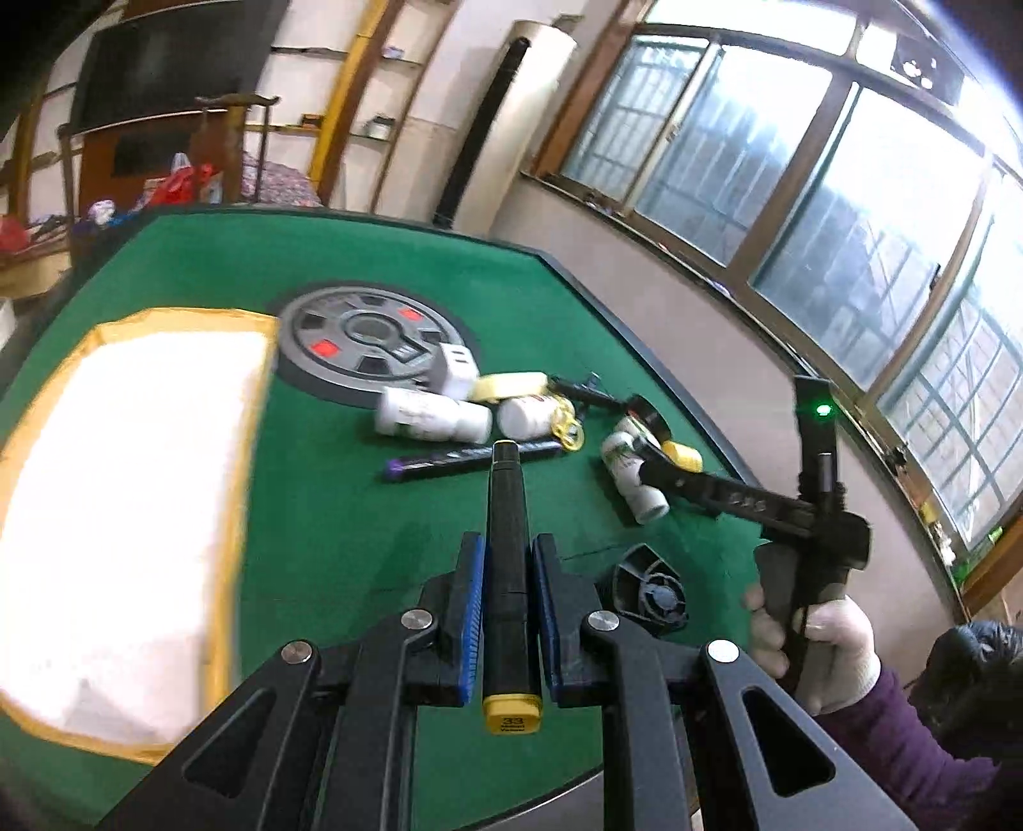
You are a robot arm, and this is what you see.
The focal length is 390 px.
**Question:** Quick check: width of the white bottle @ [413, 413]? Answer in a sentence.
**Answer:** It's about 3.2 cm across.

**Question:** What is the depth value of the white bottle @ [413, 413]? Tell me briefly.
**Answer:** 26.2 cm, roughly.

